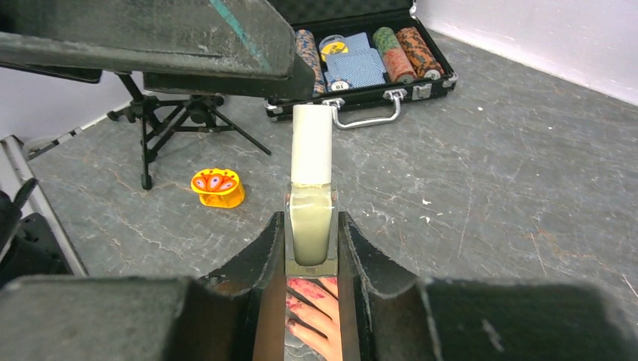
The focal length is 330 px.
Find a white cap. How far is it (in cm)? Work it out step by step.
Pixel: (311, 167)
Endpoints: (310, 184), (312, 105)
Apparent size = sqrt((312 - 310)^2 + (184 - 105)^2) = 79 px
True size: about 3.0 cm
Depth = focal length * true size / apparent size = 330 * 3.0 / 79 = 12.5 cm
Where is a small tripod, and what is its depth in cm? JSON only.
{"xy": [200, 105], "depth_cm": 45.1}
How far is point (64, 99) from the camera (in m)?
0.574
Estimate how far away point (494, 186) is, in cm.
41.5
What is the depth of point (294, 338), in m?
0.325
